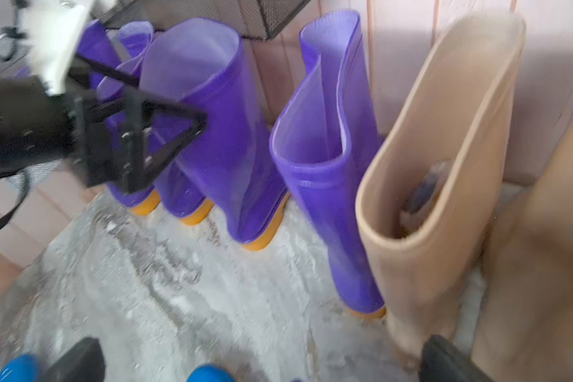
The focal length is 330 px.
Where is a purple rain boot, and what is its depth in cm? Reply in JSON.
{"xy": [199, 45], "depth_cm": 33.1}
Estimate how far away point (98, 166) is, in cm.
21.9
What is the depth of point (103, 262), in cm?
56.7
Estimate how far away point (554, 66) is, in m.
0.34
